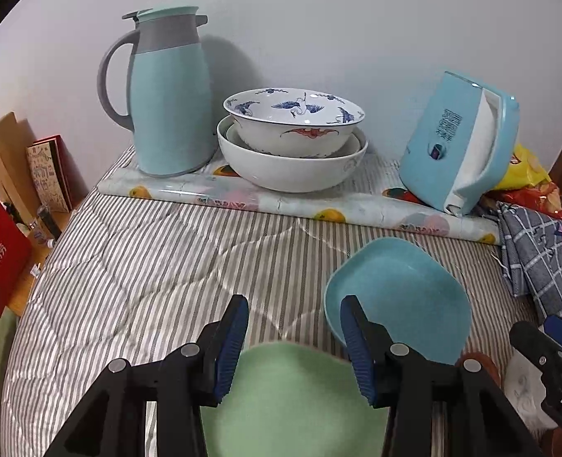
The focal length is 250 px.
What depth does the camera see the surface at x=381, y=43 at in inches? 11.6
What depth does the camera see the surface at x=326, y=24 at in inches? 11.3
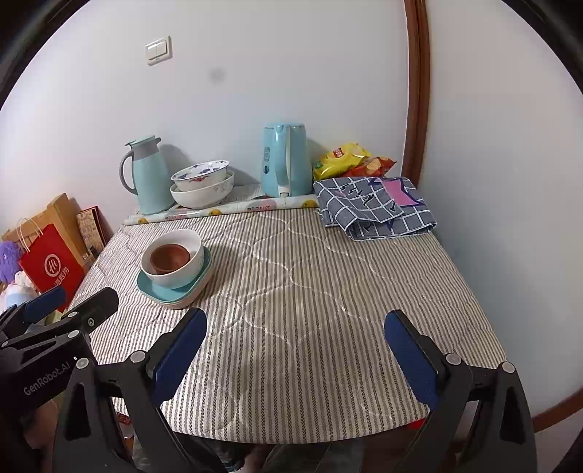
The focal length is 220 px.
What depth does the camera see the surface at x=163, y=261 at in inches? 13.6
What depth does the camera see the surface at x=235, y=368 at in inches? 10.4
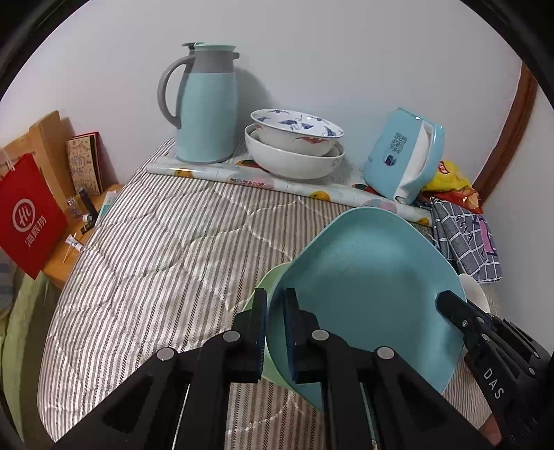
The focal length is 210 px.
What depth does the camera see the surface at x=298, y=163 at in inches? 12.6
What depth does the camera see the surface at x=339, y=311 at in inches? 5.3
